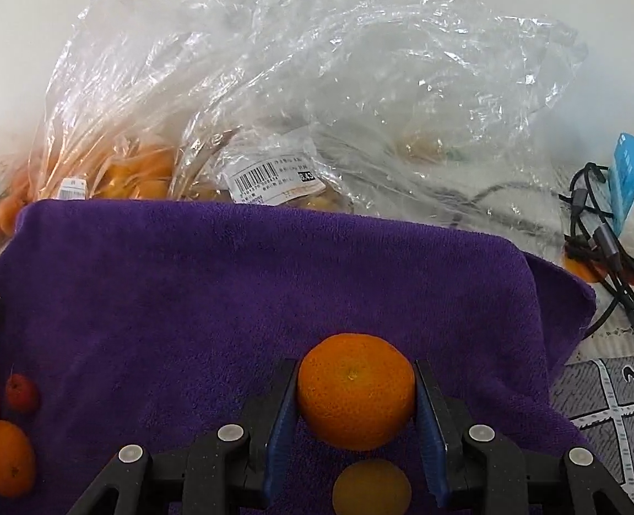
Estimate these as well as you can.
**Please report how much more distance separates the camera from pixel (109, 403) than from pixel (329, 481). (Unit: m) Tell me briefly.**
Measured from the camera, pixel (109, 403) sits behind pixel (329, 481) by 0.025 meters.

**Please report how much more distance separates the camera from pixel (558, 126) than from pixel (160, 476). (Unit: m) Tell me briefly.**
Measured from the camera, pixel (558, 126) sits behind pixel (160, 476) by 0.188 meters.

**Please report how much more distance separates the camera from pixel (278, 98) than from pixel (498, 93). (Unit: m) Tell me briefly.**
Measured from the camera, pixel (278, 98) sits behind pixel (498, 93) by 0.033 meters.

**depth of pixel (78, 413)
(Unit: m) Tell me briefly.**
The depth of pixel (78, 413) is 0.127 meters.

